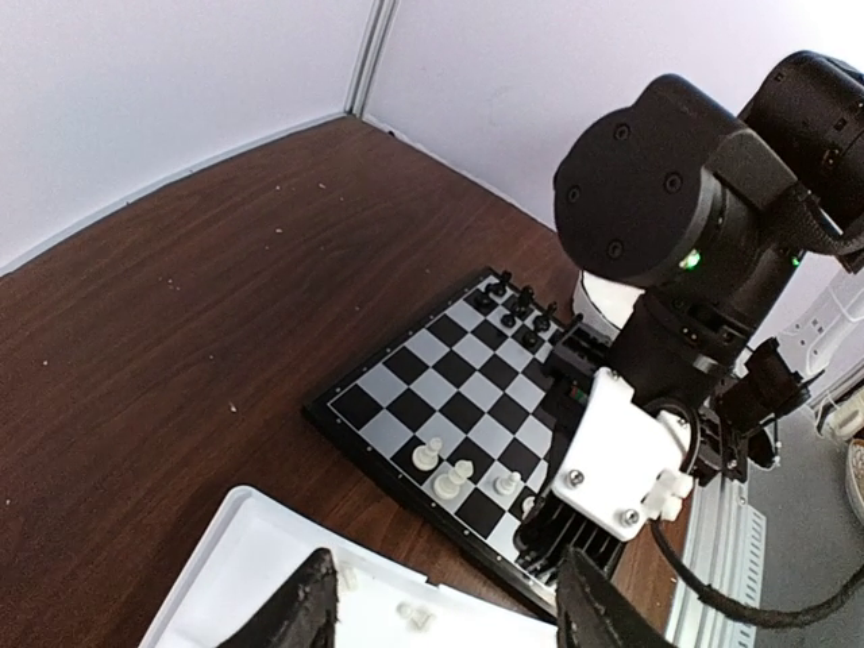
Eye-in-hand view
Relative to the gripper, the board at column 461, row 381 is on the right.
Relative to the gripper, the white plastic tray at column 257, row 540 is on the left.
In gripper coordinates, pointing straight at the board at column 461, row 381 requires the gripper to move down.
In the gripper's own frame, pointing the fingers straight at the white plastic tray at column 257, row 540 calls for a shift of 12.9 centimeters left and 14.9 centimeters down.
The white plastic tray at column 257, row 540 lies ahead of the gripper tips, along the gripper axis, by 12.4 centimeters.
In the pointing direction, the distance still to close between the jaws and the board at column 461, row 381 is 28.6 centimeters.
